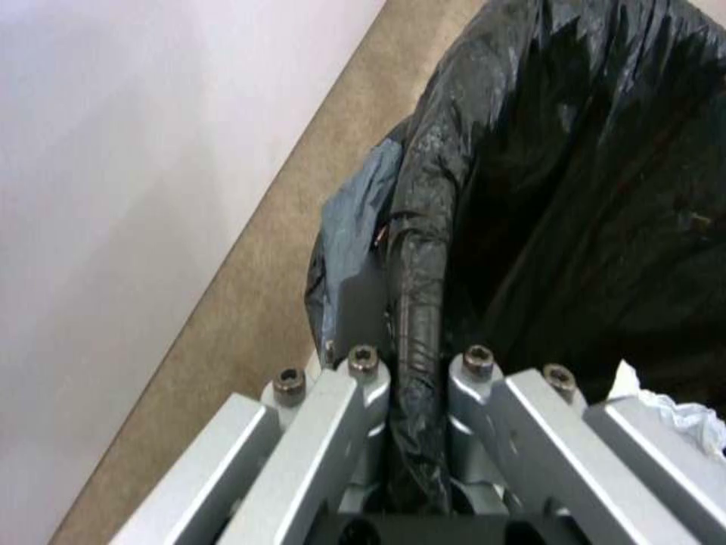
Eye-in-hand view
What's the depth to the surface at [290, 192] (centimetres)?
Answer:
59.7
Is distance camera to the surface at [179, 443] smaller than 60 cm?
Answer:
yes
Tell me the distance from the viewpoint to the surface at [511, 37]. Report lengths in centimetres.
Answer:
12.7
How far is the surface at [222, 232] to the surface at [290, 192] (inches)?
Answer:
5.5
